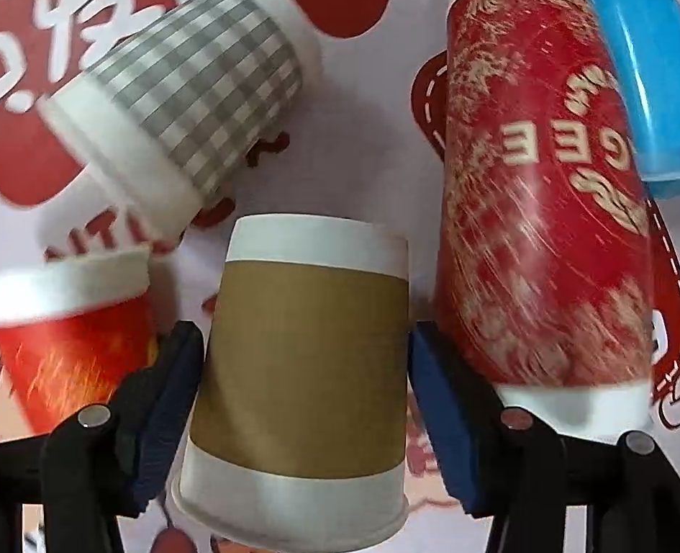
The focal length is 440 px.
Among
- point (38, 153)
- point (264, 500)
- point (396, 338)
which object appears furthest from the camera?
point (38, 153)

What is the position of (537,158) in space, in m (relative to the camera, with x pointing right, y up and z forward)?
(0.055, 0.031, 0.110)

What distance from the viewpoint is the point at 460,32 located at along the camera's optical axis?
0.429ft

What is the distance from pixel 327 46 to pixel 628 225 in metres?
0.145

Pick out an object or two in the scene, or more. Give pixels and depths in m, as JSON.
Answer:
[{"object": "brown paper cup", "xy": [301, 374], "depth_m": 0.102}, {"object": "tall red patterned cup", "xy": [539, 194], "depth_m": 0.108}, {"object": "blue plastic cup", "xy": [654, 71], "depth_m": 0.129}, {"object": "grey checked cup", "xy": [193, 93], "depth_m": 0.117}, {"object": "small red cup", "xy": [71, 345], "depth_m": 0.116}]

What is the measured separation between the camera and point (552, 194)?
0.108 meters

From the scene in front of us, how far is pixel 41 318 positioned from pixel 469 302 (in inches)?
4.87

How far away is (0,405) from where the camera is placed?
171 mm

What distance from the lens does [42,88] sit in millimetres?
170

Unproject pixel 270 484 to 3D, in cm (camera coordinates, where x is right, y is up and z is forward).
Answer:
(-1.5, -4.9, 9.4)

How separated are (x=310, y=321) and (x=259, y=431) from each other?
0.029 m

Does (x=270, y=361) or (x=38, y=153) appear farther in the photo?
(x=38, y=153)

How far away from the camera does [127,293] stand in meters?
0.130

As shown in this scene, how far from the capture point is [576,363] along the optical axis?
0.101 m

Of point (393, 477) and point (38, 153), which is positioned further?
point (38, 153)

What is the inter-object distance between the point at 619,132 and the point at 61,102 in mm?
170

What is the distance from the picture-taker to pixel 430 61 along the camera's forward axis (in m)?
0.182

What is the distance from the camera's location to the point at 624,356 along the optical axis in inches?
4.03
